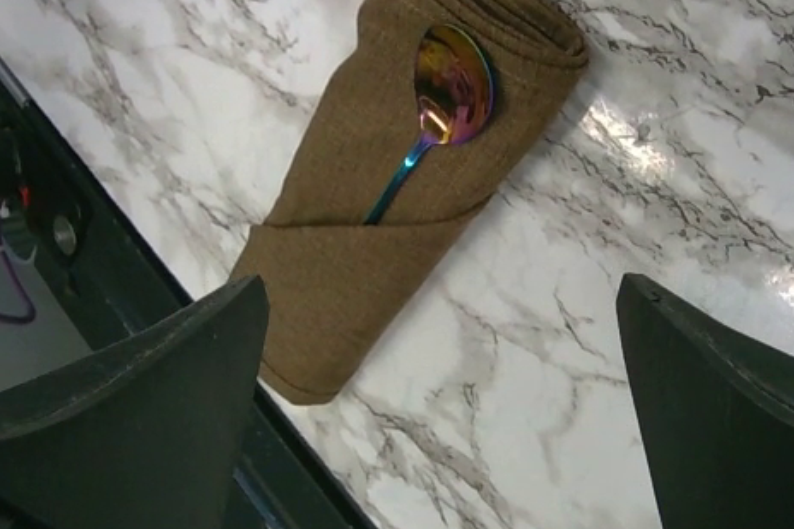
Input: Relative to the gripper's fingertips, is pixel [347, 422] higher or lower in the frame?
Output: lower
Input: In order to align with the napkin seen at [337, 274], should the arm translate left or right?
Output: left
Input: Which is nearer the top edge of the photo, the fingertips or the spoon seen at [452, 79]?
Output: the spoon seen at [452, 79]
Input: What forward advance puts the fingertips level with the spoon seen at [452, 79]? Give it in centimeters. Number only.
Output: 11.1
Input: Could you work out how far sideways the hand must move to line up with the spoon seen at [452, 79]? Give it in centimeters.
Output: right: 0.2
